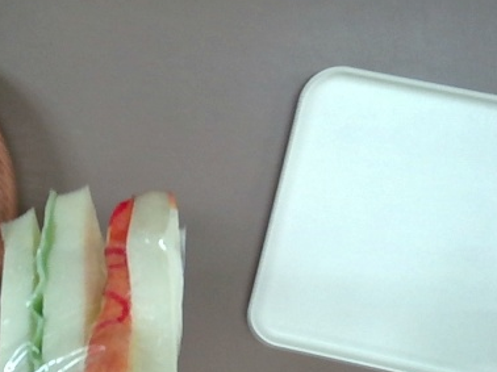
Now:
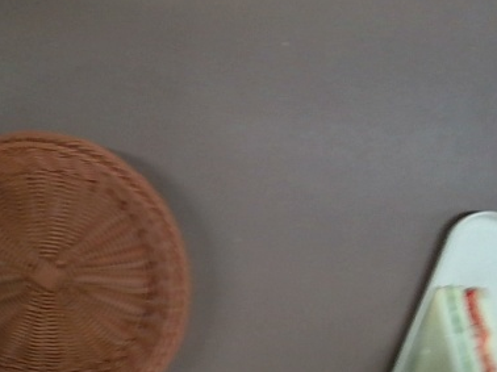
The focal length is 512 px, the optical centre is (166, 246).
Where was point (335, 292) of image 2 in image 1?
[189, 179]
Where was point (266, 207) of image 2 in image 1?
[102, 92]
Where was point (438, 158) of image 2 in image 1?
[279, 14]
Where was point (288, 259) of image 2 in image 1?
[133, 148]
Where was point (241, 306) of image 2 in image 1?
hidden
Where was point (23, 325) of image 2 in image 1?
out of view
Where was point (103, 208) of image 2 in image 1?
out of view
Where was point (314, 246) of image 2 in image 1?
[159, 130]
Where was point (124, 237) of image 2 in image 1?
out of view
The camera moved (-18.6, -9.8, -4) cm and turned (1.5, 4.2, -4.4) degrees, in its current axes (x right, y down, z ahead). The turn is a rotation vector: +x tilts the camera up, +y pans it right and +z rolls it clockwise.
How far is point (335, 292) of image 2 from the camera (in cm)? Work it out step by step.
Match in image 1: (189, 179)
Lens distortion: small
With the camera's turn undone = (189, 179) rotated by (-1.5, -4.2, 4.4) degrees = (156, 193)
Shift in x = 156 − 335 = -179 px
Pixels from centre = 156 − 166 = -10 px
Depth = (focal length × move right − pixels from centre × move ahead) ÷ shift = (512 × (-18.6) − (-10) × (-4)) ÷ (-179) = (-9523.2 − 40) ÷ (-179) = -9563.2 ÷ (-179) = 53.4 cm
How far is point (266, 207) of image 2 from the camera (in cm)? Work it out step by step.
Match in image 1: (102, 92)
Lens distortion: small
With the camera's turn undone = (102, 92) rotated by (-1.5, -4.2, 4.4) degrees = (76, 99)
Shift in x = 76 − 266 = -190 px
Pixels from centre = 76 − 166 = -90 px
Depth = (focal length × move right − pixels from centre × move ahead) ÷ shift = (512 × (-18.6) − (-90) × (-4)) ÷ (-190) = (-9523.2 − 360) ÷ (-190) = -9883.2 ÷ (-190) = 52.0 cm
